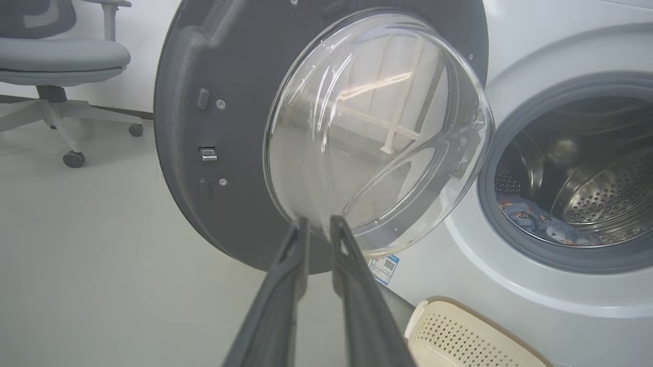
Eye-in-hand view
The camera is separated from the spot at 498,123 by 0.432 m.
The range from the camera to the spot at 469,95 is 0.268 m.
The distance from the camera to the spot at 466,35 comes out to 0.275 m.
The spot at 567,156 sits 0.609 m from the camera.
In terms of distance to the camera, between the spot at 457,37 and the spot at 249,164 the larger belongs to the spot at 457,37.
The spot at 423,248 sits 0.573 m from the camera.
